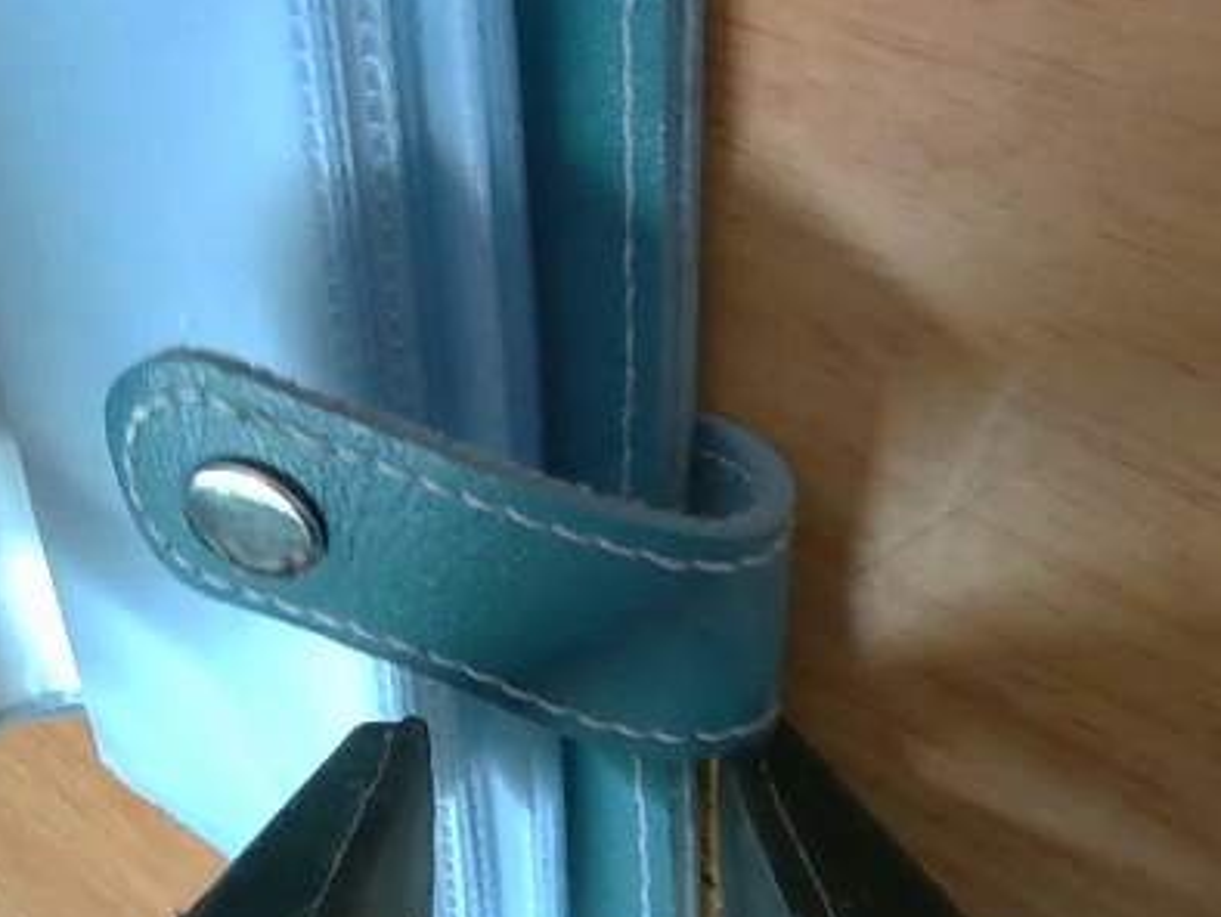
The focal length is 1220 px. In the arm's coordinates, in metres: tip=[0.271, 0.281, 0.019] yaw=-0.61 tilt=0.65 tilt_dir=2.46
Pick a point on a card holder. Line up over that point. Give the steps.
Card holder: at (599, 593)
Going straight down, the gripper lands at: (591, 770)
Gap right in the picture ≈ 0.009 m
Gap up in the picture ≈ 0.026 m
Picture right, in the arm's axes = (cos(yaw), sin(yaw)) = (cos(-0.61), sin(-0.61)) = (0.820, -0.573)
Picture up, in the arm's axes = (-sin(yaw), cos(yaw)) = (0.573, 0.820)
Move = gap right × picture right + gap up × picture up = 0.009 × (0.820, -0.573) + 0.026 × (0.573, 0.820) = (0.022, 0.016) m
New position = tip + move = (0.271, 0.281) + (0.022, 0.016) = (0.293, 0.297) m
Length of the move = √(0.022² + 0.016²) = 0.027 m
Lined up already (within 0.02 m)? 0.027 ≥ 0.02, so no
